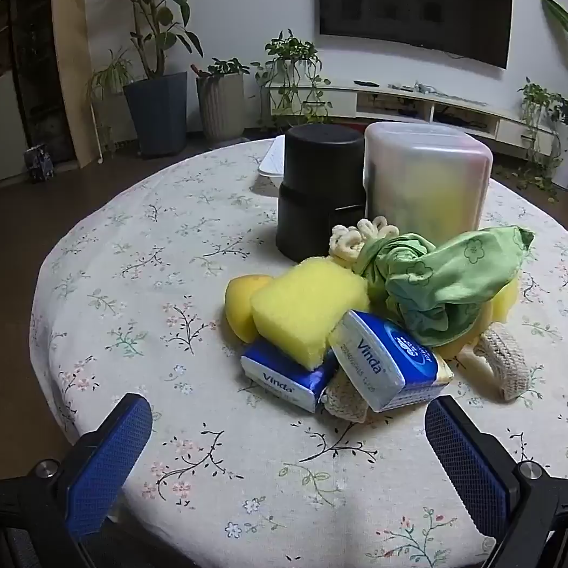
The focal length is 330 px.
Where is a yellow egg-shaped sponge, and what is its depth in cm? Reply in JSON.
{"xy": [240, 291], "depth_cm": 22.7}
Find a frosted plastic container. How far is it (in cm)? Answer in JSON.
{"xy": [425, 174], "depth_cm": 23.1}
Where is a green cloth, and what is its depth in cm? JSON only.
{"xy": [434, 291], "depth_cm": 16.6}
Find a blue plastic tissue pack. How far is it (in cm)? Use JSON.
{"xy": [392, 371], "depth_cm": 14.9}
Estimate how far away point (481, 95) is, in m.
1.725
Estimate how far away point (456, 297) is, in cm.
16.5
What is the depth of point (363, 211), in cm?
27.3
